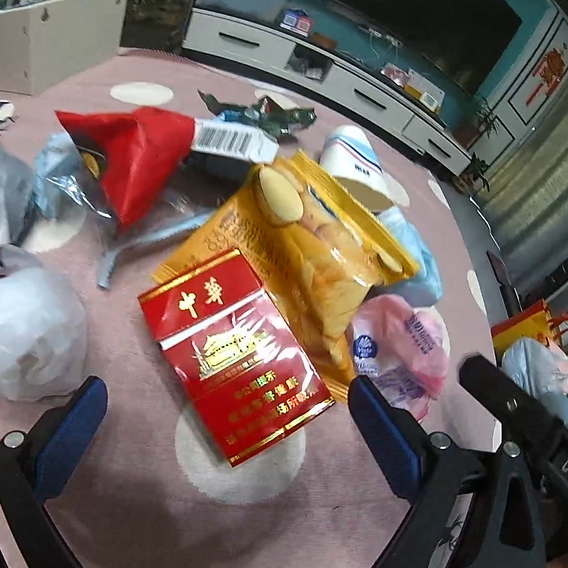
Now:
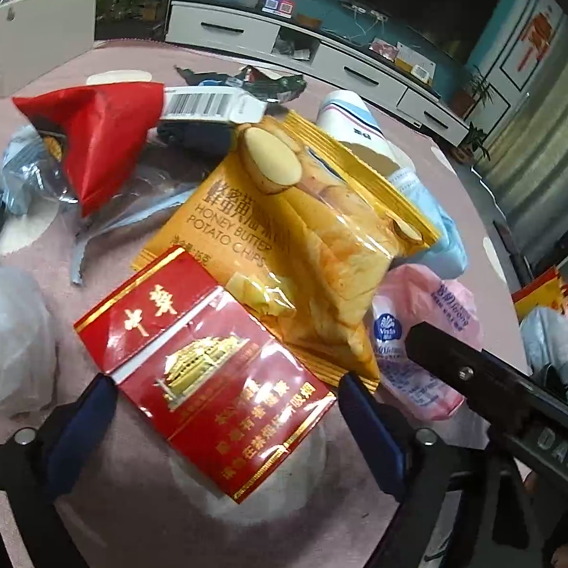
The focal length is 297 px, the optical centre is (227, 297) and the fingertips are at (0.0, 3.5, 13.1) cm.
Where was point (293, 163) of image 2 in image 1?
[297, 202]
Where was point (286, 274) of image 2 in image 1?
[282, 294]
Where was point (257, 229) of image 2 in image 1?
[261, 255]
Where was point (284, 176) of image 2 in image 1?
[289, 213]
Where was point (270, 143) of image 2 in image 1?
[279, 183]
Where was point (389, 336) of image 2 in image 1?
[366, 354]
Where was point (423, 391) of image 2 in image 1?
[393, 402]
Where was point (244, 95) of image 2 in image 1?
[262, 137]
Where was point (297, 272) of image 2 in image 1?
[292, 292]
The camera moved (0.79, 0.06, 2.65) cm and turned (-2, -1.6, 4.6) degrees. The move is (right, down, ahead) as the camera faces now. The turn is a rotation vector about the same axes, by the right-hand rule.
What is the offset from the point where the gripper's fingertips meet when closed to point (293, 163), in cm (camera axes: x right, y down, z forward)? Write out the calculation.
In image 1: (297, 202)
Lens distortion: too large to triangulate
Estimated depth ~ 11.3 cm
Right of the camera ~ 2.8 cm
Down from the camera ~ -5.6 cm
Offset = (right, down, depth) - fingertips = (2.8, -5.6, 11.3) - (0.0, 3.5, 13.1) = (2.8, -9.1, -1.8) cm
Is that point where the fingertips would close? no
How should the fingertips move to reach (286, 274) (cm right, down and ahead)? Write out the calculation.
In image 1: (282, 294)
Lens distortion: small
Corrected for the turn = (282, 294) rotated by (2, 1.6, -4.6) degrees = (290, 279)
Shift in y = 279 - 274 = 5 px, too small to triangulate
Estimated depth ~ 12.4 cm
Right of the camera = (x - centre x) * depth / focal length = (286 - 227) * 12.4 / 297 = 2.5 cm
Down from the camera = (y - centre y) * depth / focal length = (274 - 297) * 12.4 / 297 = -1.0 cm
Offset = (right, down, depth) - fingertips = (2.5, -1.0, 12.4) - (0.0, 3.5, 13.1) = (2.5, -4.5, -0.7) cm
Is that point where the fingertips would close? no
